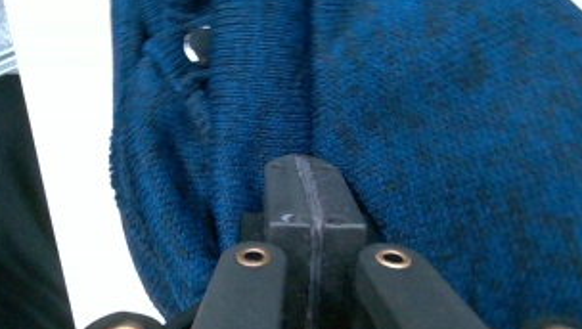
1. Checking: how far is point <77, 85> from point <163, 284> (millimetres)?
107
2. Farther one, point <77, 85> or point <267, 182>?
point <77, 85>
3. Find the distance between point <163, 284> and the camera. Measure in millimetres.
96
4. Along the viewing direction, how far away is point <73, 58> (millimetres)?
170
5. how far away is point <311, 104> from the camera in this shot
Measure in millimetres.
128
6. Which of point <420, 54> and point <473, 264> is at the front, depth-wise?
point <473, 264>
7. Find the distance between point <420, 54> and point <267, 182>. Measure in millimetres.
69
